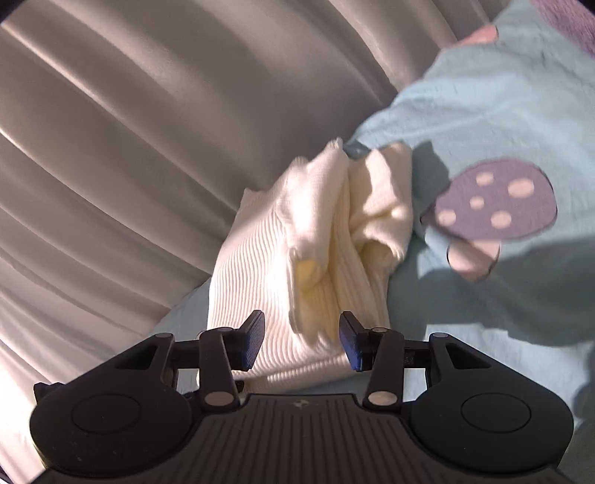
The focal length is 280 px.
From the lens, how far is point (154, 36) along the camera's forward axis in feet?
0.840

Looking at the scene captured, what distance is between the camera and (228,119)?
375 millimetres

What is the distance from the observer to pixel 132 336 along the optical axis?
2.238ft

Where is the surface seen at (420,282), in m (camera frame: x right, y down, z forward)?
(0.079, 0.020, 0.172)

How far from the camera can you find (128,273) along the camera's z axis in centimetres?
53.5

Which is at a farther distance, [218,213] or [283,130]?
[218,213]

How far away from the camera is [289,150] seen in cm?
43.1

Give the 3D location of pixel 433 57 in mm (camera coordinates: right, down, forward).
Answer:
(207, -308, 319)

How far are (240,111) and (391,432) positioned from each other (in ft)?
1.388

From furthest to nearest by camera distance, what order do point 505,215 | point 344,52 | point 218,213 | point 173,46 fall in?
point 218,213, point 344,52, point 173,46, point 505,215

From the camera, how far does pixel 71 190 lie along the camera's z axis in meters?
0.383

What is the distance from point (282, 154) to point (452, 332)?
38.1 centimetres

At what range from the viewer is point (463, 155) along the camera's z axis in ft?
0.610

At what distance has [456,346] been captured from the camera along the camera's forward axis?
75 millimetres

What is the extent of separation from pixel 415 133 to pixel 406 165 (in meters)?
0.061

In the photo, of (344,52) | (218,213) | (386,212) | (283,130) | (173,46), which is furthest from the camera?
(218,213)

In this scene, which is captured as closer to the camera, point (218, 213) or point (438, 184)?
point (438, 184)

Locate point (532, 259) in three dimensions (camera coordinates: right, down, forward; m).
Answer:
(0.130, 0.003, 0.116)

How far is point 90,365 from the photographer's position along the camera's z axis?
0.674 meters

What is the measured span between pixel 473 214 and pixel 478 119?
0.326 feet

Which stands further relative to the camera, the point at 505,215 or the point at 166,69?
the point at 166,69

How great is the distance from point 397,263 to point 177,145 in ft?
1.231

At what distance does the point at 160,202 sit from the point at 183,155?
0.348ft
